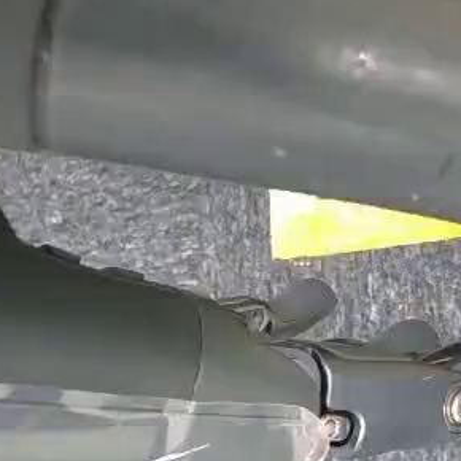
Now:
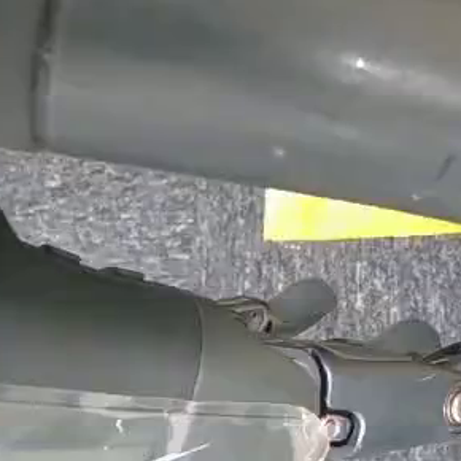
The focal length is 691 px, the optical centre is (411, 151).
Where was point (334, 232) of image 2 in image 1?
[344, 245]
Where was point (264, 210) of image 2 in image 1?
[271, 229]
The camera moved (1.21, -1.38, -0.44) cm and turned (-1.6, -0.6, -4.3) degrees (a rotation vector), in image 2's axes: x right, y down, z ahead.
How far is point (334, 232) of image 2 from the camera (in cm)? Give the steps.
In image 1: (344, 245)
Lens distortion: small
Corrected for the turn = (344, 245) rotated by (1.6, 0.6, 4.3) degrees = (345, 220)
Disparity in y = 220 - 232 = -12 px
Pixels from centre = 220 - 151 = 69 px
Depth = (focal length · move down - pixels from centre · move ahead) / disparity = (691 · (-1.38) - 69 · (-0.44)) / (-12) = (-953.58 - (-30.36)) / (-12) = -923.22 / (-12) = 76.9 cm
